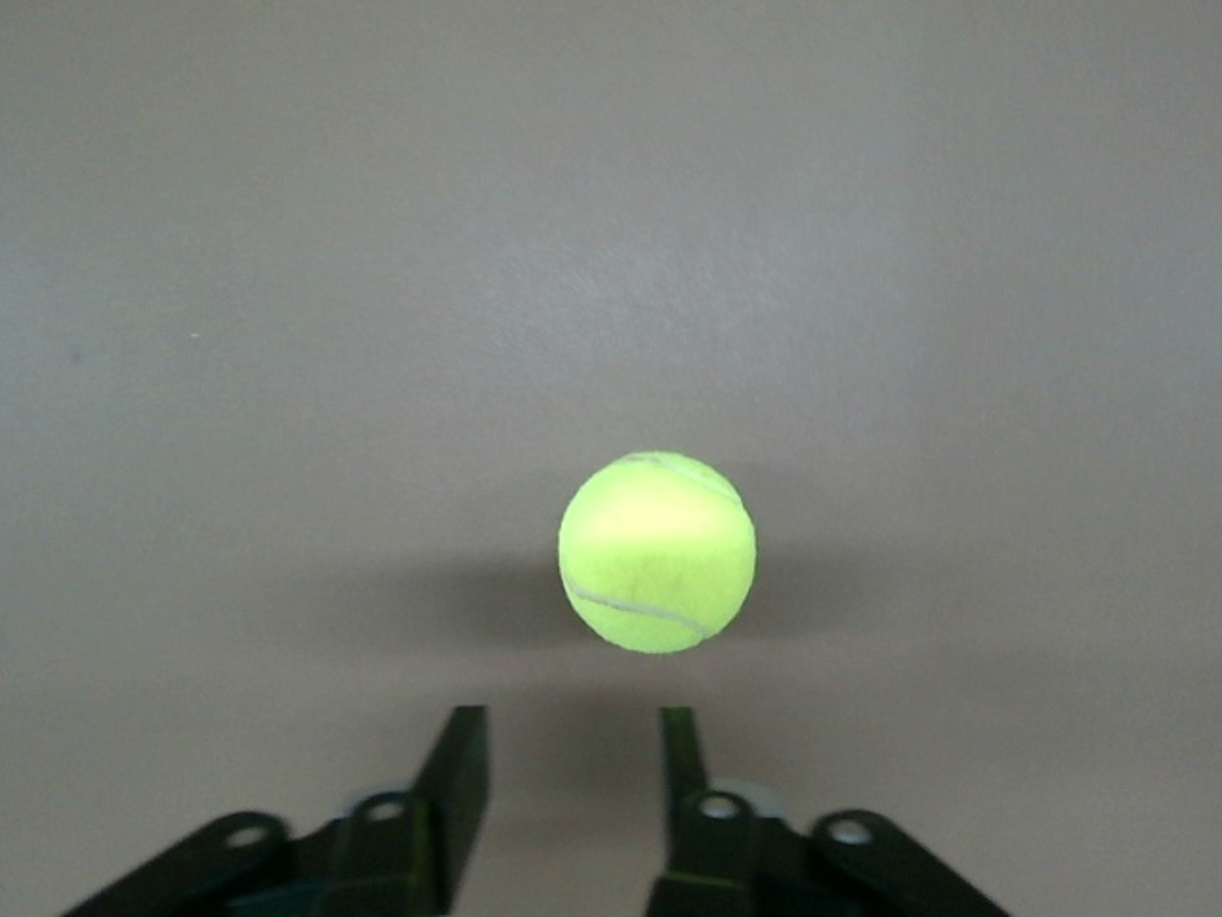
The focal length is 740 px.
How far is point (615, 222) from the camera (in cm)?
27.3
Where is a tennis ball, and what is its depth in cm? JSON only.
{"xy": [655, 533], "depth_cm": 22.8}
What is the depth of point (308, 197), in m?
0.275
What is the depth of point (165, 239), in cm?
27.7
